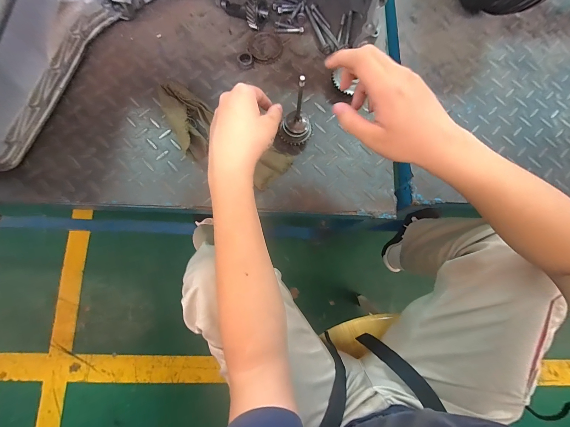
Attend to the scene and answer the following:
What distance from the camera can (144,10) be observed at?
0.458m

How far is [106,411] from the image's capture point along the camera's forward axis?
969 mm

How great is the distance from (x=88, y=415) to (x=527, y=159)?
61.12 inches

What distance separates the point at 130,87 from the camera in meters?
0.432

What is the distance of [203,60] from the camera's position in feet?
1.456

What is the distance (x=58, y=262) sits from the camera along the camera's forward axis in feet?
3.395

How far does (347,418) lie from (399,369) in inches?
5.13

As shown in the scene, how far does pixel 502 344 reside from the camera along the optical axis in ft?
1.262

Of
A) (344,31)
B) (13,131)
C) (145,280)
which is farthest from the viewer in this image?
(145,280)

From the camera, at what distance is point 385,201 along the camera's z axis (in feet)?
1.310

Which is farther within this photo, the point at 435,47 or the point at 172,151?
the point at 435,47

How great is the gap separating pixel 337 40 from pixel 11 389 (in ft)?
4.947

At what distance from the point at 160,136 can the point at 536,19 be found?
0.749 meters

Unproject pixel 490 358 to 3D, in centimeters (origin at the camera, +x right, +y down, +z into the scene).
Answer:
(32.4, 22.9, 39.4)

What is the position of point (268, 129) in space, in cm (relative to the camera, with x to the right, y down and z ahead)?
(-1.9, -9.7, 28.8)

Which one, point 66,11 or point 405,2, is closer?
point 66,11

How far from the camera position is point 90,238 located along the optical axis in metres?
0.995

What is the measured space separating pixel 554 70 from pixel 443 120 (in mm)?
450

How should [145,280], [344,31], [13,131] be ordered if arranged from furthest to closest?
1. [145,280]
2. [344,31]
3. [13,131]

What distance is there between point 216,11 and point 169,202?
1.214 ft

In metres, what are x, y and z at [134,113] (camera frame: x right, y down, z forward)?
(-0.257, -0.171, 0.425)

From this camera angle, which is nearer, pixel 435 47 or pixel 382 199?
pixel 382 199

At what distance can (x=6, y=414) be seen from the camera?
34.74 inches
